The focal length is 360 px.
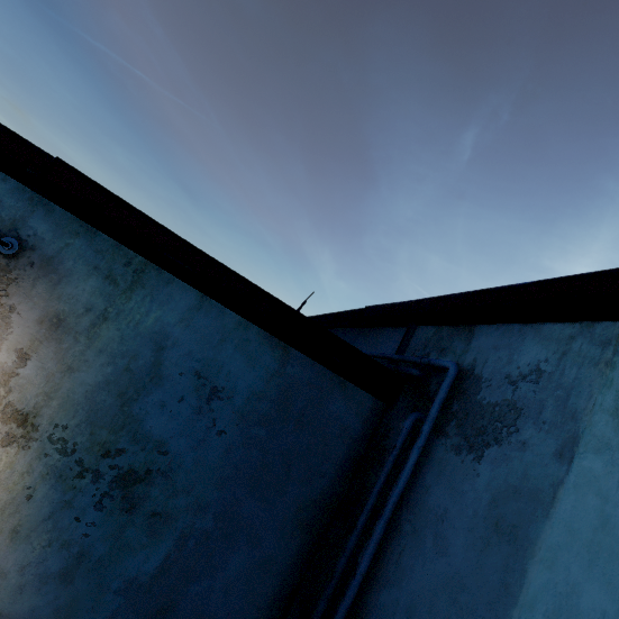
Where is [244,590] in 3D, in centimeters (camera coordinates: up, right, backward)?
(-207, -48, -268)

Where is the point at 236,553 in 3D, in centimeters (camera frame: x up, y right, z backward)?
(-180, -54, -268)

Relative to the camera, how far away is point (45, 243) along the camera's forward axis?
8.11 ft

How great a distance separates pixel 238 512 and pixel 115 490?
87 cm

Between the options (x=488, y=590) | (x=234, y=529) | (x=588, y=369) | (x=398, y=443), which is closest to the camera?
(x=488, y=590)

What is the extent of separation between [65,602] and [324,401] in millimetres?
2119

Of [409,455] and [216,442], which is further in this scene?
[216,442]

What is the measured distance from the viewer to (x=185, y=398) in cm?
265

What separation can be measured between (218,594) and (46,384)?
1.91 m

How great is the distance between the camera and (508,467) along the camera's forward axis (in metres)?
1.82

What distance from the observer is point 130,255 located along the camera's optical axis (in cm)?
261

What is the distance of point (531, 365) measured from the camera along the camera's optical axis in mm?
2026

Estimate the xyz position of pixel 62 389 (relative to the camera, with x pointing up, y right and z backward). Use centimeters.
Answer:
(-54, -165, -245)

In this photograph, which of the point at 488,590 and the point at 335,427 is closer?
the point at 488,590

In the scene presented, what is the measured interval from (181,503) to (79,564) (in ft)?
2.27

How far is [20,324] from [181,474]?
4.86 feet

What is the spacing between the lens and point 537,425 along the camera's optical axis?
180 centimetres

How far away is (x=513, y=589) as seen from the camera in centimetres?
150

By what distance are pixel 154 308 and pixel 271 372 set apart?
988 millimetres

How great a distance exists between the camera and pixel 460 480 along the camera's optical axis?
2.03m

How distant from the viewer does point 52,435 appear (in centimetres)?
242

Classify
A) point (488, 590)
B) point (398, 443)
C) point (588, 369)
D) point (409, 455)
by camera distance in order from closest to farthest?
1. point (488, 590)
2. point (588, 369)
3. point (409, 455)
4. point (398, 443)

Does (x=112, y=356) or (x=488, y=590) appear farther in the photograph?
(x=112, y=356)
